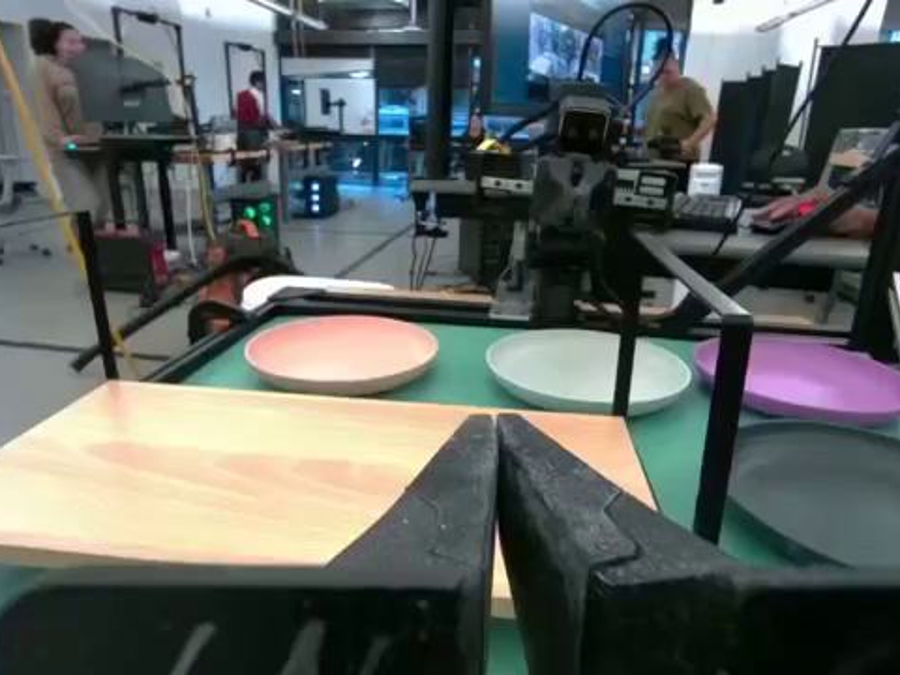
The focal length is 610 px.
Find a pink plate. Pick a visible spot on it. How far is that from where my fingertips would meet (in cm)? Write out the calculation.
Where the fingertips would meet: pixel (500, 448), depth: about 11.0 cm
Pink plate: pixel (332, 355), depth: about 62.0 cm
Ahead = object depth - fingertip depth = 62.0 - 11.0 = 51.0 cm
Right of the fingertips: about -12.3 cm
Down from the fingertips: about -0.6 cm
Straight-line distance = sqrt(ahead^2 + right^2 + down^2) = sqrt(51.0^2 + (-12.3)^2 + (-0.6)^2) = 52.5 cm
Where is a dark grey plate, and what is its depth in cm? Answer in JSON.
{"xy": [861, 499], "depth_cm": 40.5}
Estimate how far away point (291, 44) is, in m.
4.470
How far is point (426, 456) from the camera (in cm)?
37.6
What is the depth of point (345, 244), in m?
3.887
